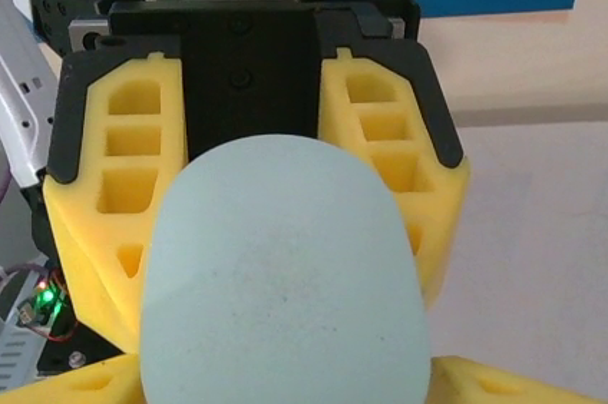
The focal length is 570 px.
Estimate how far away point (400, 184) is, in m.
0.119
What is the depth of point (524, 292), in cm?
50.2
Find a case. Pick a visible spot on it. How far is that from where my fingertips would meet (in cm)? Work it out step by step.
Where the fingertips would meet: pixel (294, 381), depth ~ 9.4 cm
Case: pixel (283, 338), depth ~ 7.7 cm
Forward = object depth - fingertip depth = 7.7 - 9.4 = -1.7 cm
Right of the fingertips ~ -0.2 cm
Down from the fingertips ~ -1.2 cm
Distance = sqrt(forward**2 + right**2 + down**2) = sqrt((-1.7)**2 + (-0.2)**2 + (-1.2)**2) = 2.1 cm
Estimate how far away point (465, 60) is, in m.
0.740
